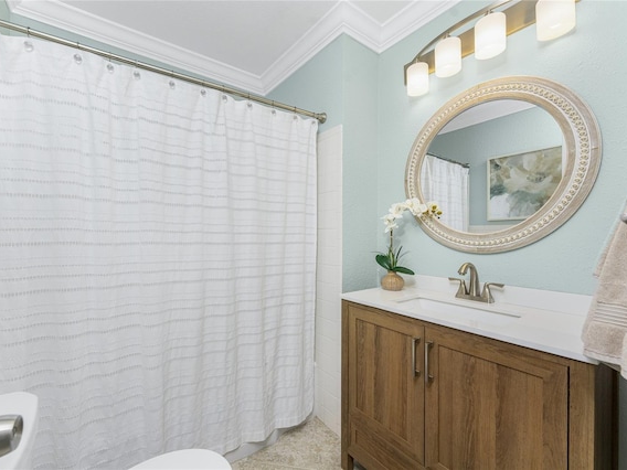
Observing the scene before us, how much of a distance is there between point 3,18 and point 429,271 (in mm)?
2649

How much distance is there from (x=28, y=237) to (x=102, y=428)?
2.89ft

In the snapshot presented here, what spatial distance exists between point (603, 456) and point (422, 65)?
1.75m

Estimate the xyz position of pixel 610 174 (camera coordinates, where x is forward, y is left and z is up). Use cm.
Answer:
(110, -110, 22)

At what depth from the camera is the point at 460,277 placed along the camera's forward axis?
151 centimetres

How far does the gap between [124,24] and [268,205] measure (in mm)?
1505

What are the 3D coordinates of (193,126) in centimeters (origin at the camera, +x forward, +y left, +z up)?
(147, 62, 56)

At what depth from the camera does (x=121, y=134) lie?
130 cm

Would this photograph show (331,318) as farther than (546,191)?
Yes

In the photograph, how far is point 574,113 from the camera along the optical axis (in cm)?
117

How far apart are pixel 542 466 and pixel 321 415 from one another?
4.22 feet

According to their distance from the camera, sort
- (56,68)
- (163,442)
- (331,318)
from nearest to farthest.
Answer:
(56,68) < (163,442) < (331,318)

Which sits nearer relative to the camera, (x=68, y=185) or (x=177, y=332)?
(x=68, y=185)

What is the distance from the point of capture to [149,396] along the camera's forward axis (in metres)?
1.35

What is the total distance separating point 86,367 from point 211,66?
2120mm

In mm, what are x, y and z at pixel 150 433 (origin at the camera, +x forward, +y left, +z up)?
(1350, 775, -940)

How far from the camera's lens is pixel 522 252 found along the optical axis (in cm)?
130

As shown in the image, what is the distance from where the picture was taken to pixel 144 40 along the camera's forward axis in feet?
6.31

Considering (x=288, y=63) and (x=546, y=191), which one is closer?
(x=546, y=191)

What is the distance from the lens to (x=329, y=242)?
1.84 m

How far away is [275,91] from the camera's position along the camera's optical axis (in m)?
2.35

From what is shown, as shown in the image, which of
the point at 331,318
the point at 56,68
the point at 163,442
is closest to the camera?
the point at 56,68

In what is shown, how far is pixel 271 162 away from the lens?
1729mm
